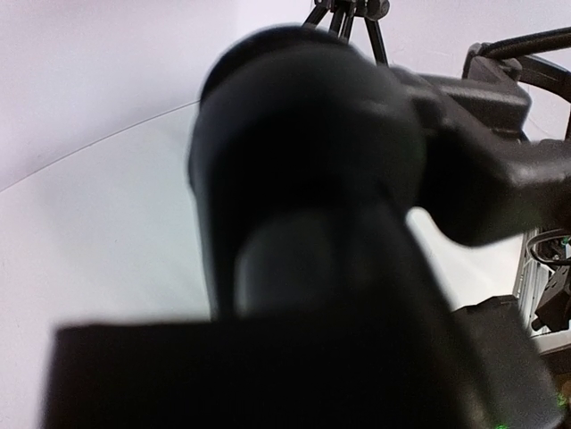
What's the camera depth reading for the surface at x=207, y=27?
Around 56.5 centimeters
Estimate the distance from the camera to the surface at x=122, y=178.
Around 43.4 centimeters
What's the additional depth of the surface at x=180, y=25 compared with the surface at x=41, y=220?
Around 16.2 centimeters
Does the surface at x=20, y=238 or the surface at x=405, y=29 sit farther from the camera?
The surface at x=405, y=29
Quick sanity check: the surface at x=521, y=259 more than 90 centimeters out from the camera? Reply YES or NO.
NO
dist the surface at x=405, y=29 to the surface at x=41, y=220?
Around 84.9 centimeters
